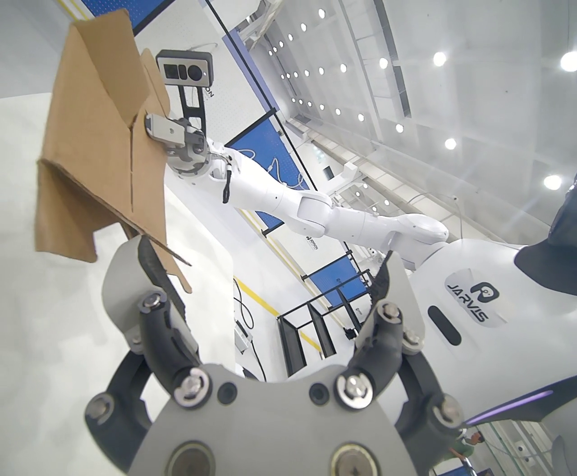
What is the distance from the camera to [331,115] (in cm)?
582.3

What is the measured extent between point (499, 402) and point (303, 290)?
3.728m

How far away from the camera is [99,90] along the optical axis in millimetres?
119

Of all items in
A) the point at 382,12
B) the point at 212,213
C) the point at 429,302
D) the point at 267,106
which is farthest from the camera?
the point at 382,12

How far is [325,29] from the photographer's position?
429.5 centimetres

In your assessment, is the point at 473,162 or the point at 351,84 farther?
the point at 351,84

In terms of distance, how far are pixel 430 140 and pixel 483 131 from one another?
951 mm

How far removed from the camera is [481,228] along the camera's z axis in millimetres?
4039

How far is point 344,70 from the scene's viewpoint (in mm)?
4601

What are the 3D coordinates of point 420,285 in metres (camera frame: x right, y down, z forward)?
(0.275, 0.084, 0.402)

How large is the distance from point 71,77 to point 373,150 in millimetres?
6209

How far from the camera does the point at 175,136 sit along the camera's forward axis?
22.3 cm

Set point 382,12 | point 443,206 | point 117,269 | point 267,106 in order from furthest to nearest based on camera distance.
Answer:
point 443,206 > point 382,12 > point 267,106 > point 117,269

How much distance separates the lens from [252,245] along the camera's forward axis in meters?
2.985

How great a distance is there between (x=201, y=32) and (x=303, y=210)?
9.508 ft

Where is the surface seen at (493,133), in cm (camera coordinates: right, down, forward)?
(324.2, -161.1, 295.5)

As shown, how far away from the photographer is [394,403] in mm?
373

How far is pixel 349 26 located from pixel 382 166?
2928 mm

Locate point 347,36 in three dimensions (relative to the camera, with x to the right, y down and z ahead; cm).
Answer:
(140.3, -400.5, 397.0)

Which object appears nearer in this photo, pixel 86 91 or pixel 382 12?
pixel 86 91

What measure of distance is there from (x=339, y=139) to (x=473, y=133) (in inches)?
123.89

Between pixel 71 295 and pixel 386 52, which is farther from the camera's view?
pixel 386 52

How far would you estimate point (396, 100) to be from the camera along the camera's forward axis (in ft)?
13.303
